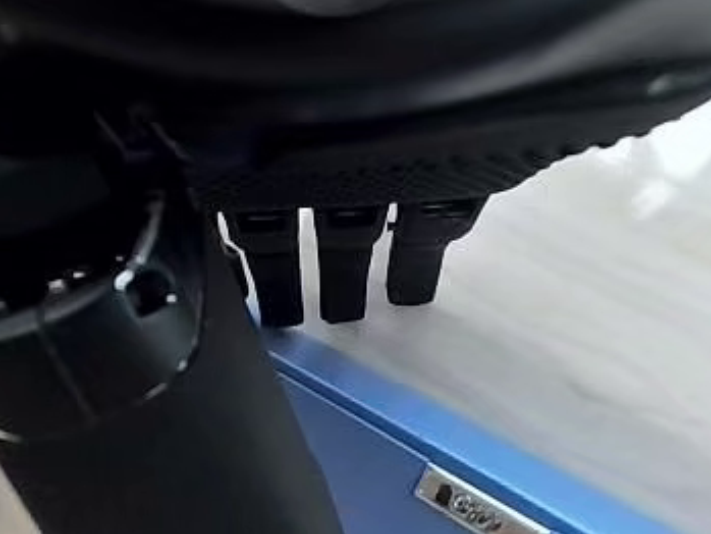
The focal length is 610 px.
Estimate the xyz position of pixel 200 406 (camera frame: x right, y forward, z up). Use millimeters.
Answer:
(-16, 60, -14)

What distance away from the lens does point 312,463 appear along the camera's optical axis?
0.076 metres

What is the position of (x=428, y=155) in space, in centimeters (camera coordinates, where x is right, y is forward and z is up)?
(0.7, 6.8, 1.1)

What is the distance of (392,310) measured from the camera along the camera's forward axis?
20.2 centimetres

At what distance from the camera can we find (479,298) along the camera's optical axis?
7.67 inches

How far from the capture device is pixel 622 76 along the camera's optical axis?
2.42 inches

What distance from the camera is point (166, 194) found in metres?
0.060

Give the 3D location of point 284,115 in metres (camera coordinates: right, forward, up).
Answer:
(-0.007, 0.060, 0.014)

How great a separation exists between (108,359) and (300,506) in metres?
0.031

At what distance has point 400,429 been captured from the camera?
13.6cm

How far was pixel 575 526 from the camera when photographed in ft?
0.395

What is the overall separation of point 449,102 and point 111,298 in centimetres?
3.5

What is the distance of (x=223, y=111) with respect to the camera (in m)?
0.060

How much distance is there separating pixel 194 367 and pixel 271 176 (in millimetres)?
23

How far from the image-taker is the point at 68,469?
57mm

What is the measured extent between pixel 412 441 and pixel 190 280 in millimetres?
88

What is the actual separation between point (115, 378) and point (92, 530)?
0.75 inches
